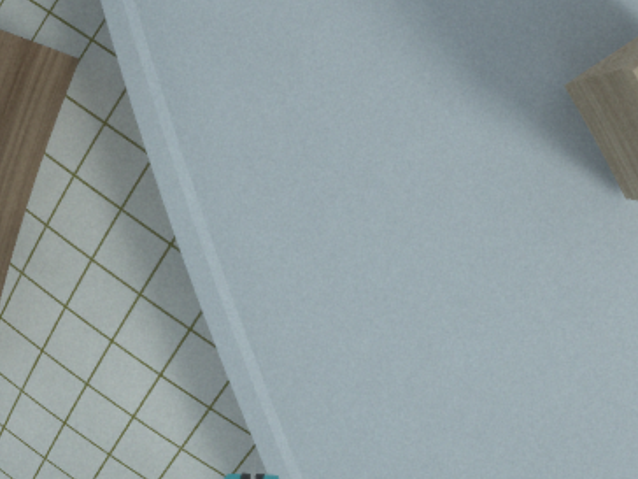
- the tray at (468, 213) depth (from camera): 138mm.
- Distance (the spot at pixel (347, 16), the tray at (468, 213)): 56mm.
- camera range to the spot at pixel (347, 16): 132mm.
- camera-to-spot at pixel (439, 369) distance: 143mm.
- the spot at pixel (621, 414) camera depth: 145mm.
